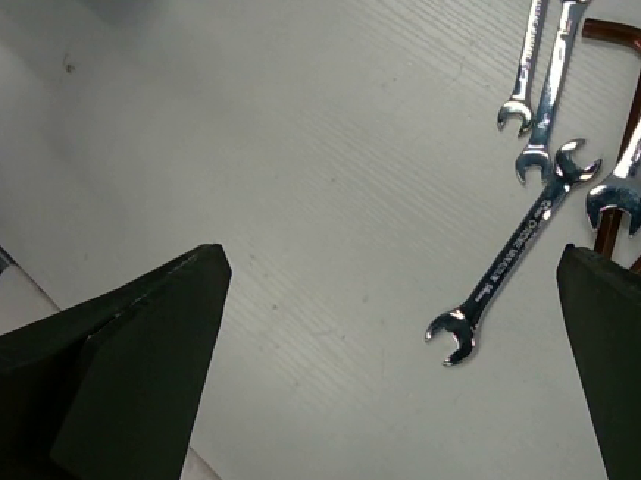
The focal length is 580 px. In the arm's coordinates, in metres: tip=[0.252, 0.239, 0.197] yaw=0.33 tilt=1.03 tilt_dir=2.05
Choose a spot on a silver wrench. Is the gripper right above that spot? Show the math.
Silver wrench: at (621, 193)
Going straight down, the gripper lands at: (478, 264)
Offset right in the picture ≈ 0.078 m
Offset up in the picture ≈ 0.037 m
Picture right, in the arm's axes = (cos(yaw), sin(yaw)) = (cos(0.33), sin(0.33)) = (0.946, 0.324)
Picture up, in the arm's axes = (-sin(yaw), cos(yaw)) = (-0.324, 0.946)
Move = offset right × picture right + offset up × picture up = 0.078 × (0.946, 0.324) + 0.037 × (-0.324, 0.946) = (0.062, 0.060) m
Goal = tip + move = (0.252, 0.239) + (0.062, 0.060) = (0.314, 0.299) m
Distance to move = √(0.062² + 0.060²) = 0.086 m
Lined up (within 0.02 m)? 0.086 ≥ 0.02, so no
